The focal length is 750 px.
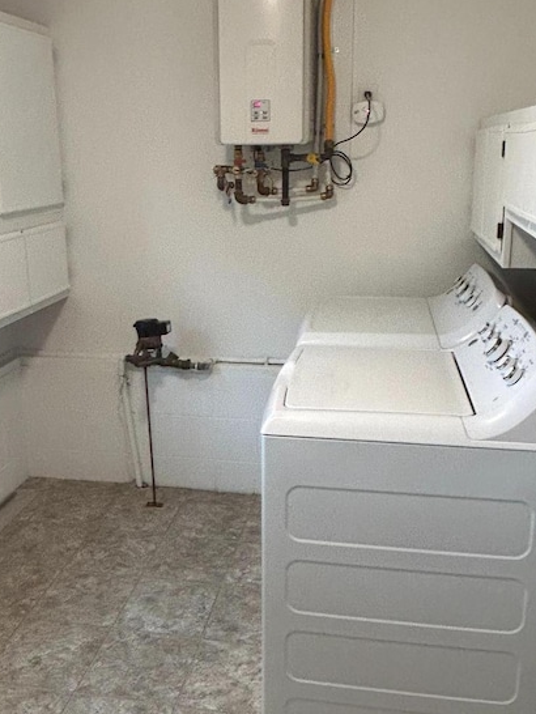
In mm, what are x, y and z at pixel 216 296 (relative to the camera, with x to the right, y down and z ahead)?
(-233, -273, 3338)

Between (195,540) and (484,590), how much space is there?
155 cm

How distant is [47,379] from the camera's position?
11.6ft

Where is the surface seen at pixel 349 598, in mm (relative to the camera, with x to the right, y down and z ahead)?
(198, 590, 1870)

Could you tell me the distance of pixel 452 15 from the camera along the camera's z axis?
2.92 m

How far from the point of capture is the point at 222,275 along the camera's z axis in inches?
130

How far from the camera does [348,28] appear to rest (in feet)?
9.73

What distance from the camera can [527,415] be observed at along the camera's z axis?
169 cm

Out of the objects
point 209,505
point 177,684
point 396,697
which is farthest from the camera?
point 209,505

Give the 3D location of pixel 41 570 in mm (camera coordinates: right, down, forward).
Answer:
(-877, 824, 2884)

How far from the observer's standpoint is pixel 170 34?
121 inches

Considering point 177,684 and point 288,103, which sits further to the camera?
point 288,103

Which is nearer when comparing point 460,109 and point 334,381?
point 334,381

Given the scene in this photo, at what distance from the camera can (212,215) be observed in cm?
325

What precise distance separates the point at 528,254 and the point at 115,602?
5.98ft

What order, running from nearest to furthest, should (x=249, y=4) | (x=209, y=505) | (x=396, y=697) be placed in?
(x=396, y=697) < (x=249, y=4) < (x=209, y=505)

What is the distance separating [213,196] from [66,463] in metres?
1.48

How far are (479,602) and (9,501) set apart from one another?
92.3 inches

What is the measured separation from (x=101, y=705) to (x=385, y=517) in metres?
1.07

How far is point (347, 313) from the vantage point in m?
2.88

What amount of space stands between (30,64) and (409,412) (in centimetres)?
213

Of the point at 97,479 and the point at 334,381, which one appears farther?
the point at 97,479

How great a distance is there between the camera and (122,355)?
3.46m
